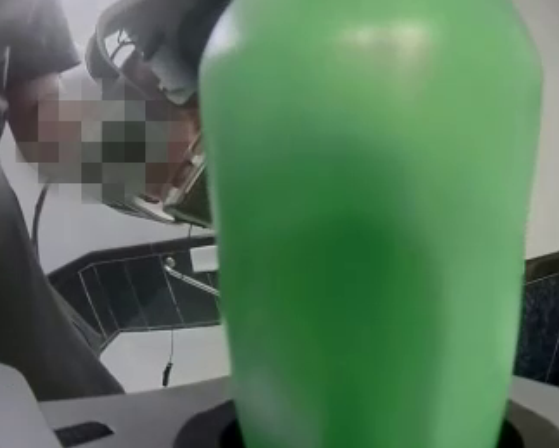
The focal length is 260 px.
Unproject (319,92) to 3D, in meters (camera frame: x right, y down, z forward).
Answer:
(0.005, -0.021, 0.040)

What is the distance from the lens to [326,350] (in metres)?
0.044

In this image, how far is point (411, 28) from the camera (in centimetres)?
3.3

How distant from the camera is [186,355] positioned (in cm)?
129.8

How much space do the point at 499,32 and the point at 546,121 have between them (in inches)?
24.40

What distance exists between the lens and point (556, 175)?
0.355 m

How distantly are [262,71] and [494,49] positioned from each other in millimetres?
43

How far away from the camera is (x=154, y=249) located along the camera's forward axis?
4.554 ft

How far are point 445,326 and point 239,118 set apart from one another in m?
0.054

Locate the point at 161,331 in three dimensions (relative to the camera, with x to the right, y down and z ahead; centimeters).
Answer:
(-69.7, 59.3, 148.9)

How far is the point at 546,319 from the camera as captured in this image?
43.4 centimetres

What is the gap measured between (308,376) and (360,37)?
0.061 metres

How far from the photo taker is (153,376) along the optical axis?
3.853 feet

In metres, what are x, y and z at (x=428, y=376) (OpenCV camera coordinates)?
(0.025, 0.029, 0.038)

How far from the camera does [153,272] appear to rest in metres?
1.416

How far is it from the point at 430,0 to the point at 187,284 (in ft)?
4.944

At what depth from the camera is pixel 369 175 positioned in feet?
0.127

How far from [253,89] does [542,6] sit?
75.3cm
